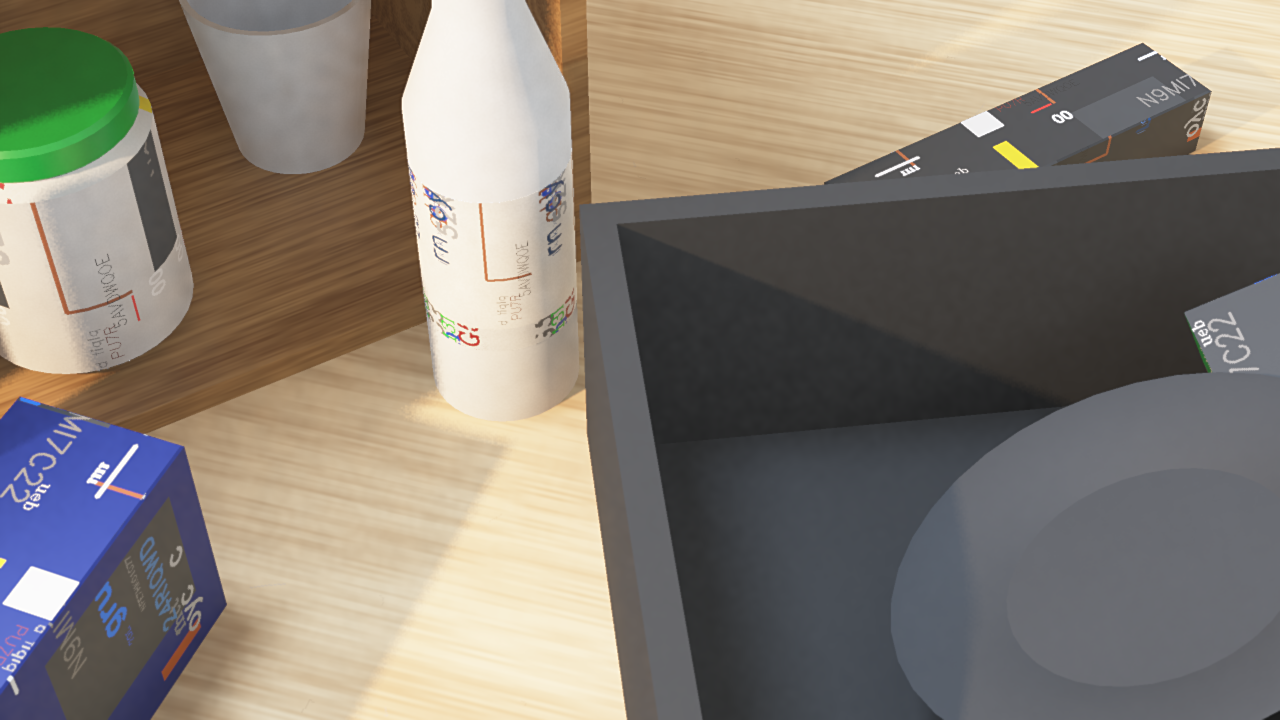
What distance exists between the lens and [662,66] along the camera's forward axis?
2.934 feet

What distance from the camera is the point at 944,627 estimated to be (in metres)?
0.593

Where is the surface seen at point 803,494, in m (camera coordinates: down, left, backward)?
(0.052, -0.063, -0.699)

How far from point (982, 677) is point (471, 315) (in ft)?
0.783

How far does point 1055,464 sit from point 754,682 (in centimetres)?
12.9

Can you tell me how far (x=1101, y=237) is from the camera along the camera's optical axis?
0.666 m

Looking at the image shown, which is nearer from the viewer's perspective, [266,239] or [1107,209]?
[1107,209]

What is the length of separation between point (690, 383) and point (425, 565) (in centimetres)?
12.1

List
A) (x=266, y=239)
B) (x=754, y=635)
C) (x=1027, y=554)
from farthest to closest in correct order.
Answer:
(x=266, y=239), (x=754, y=635), (x=1027, y=554)

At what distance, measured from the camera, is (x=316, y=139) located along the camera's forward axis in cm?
80.5

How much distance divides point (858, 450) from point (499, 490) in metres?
0.141

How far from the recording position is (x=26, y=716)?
21.74 inches

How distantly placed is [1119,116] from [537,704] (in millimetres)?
379

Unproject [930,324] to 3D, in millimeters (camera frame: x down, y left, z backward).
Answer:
(-13, -110, -687)

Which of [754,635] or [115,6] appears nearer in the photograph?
[754,635]

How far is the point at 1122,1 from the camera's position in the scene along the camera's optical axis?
93.2 cm

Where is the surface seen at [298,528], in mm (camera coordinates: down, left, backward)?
(64, 130, -691)

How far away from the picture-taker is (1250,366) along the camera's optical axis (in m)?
0.622

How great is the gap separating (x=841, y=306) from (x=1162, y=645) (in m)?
0.182

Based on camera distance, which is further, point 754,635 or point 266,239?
point 266,239

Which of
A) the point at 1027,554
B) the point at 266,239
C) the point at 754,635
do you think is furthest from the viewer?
the point at 266,239

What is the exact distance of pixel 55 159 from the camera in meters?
0.656

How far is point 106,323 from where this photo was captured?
0.711m
